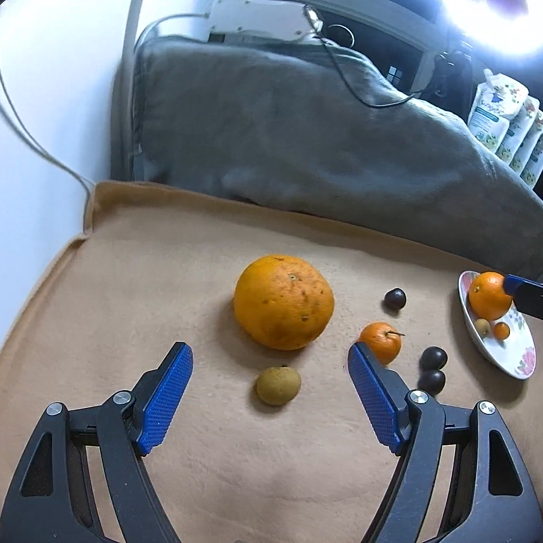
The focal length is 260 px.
When the wrist drifts left in the image from above the large orange at (283,301), is it going toward or away from the mandarin at (380,341)?
away from
If you swept your gaze across the photo from one side edge to the other, which edge, right or left, should you start from to reach the mandarin at (380,341) as late as possible?
left
Along a one-metre shelf, which could you line up fewer of, end to end: the small yellow-brown fruit at (277,385) or the large orange at (283,301)?
the large orange
Suppose the length of the small yellow-brown fruit at (277,385) minus the length of the large orange at (283,301) came out below zero. Must something have gone wrong?
no
Scanning the photo bottom row first and moving up, which gets encountered earlier, the large orange at (283,301) or the small yellow-brown fruit at (277,385)?
the small yellow-brown fruit
Ranking the objects by how close they appear to the image's bottom edge, closest first, does the large orange at (283,301) rank above the small yellow-brown fruit at (277,385)?
no
